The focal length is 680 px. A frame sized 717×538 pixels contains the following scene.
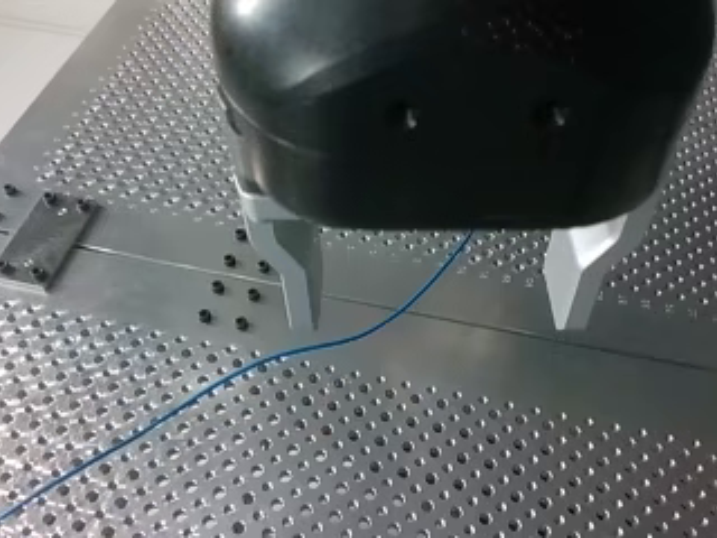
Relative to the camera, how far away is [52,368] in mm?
515

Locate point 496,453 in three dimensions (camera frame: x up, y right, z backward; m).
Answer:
(-0.134, 0.100, -0.485)

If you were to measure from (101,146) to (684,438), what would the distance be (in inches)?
22.56

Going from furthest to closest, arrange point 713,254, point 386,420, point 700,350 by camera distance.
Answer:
point 713,254 > point 700,350 > point 386,420

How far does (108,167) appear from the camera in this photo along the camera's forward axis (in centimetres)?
65.2

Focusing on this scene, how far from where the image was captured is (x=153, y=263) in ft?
1.91

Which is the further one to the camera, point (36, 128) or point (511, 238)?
point (36, 128)

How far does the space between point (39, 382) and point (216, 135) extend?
29.5cm

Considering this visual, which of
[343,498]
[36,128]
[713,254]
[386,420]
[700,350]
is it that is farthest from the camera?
[36,128]

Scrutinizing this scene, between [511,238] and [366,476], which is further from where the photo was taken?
[511,238]

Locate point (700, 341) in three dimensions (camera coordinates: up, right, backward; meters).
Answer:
(-0.060, 0.283, -0.555)

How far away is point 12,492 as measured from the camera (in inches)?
17.99

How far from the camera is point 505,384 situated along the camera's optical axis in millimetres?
522

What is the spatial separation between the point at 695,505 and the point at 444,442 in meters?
0.18

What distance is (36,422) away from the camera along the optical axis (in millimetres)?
490

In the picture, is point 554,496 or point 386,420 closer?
point 554,496

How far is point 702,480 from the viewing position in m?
0.48

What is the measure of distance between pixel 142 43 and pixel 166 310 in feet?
1.22

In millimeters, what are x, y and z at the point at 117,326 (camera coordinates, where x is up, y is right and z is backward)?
(-45, -188, -541)

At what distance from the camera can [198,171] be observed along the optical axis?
656 mm

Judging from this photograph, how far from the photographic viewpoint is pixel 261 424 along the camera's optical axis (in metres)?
0.49

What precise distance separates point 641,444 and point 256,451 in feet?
0.93

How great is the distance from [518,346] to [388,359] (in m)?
0.11
